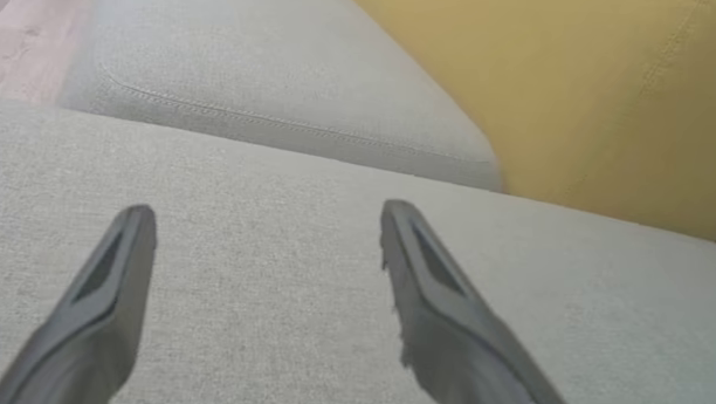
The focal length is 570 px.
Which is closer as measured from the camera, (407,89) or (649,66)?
(649,66)

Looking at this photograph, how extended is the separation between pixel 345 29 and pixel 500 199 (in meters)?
0.508

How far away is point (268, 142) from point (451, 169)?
0.239 m

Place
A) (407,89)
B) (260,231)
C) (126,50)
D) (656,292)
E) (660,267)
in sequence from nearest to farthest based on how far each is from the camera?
1. (260,231)
2. (656,292)
3. (660,267)
4. (126,50)
5. (407,89)

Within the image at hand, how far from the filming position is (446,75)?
1.031 metres

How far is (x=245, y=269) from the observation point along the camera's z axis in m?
0.322

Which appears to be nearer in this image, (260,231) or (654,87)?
(260,231)

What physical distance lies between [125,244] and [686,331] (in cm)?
46.9

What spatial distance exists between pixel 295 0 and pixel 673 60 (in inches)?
23.58

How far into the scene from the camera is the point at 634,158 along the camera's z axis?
0.755 meters

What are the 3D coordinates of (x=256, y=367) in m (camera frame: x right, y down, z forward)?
(-0.048, 0.078, 0.270)

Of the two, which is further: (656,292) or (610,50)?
(610,50)

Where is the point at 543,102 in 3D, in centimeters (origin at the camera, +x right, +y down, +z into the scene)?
(24.9, -13.7, 81.8)

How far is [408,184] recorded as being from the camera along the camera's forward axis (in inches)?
20.27

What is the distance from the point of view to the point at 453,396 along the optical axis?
0.268 feet

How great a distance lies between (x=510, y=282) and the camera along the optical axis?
16.53 inches

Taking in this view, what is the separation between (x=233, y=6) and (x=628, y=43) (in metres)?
0.533

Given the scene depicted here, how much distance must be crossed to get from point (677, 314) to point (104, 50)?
0.612m

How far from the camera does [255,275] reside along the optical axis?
12.68 inches

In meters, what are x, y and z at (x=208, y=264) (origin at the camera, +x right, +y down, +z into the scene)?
(-0.084, 0.035, 0.316)

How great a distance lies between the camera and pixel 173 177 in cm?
38.0

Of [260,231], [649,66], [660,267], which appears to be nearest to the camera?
[260,231]

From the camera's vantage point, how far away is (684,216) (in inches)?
32.59
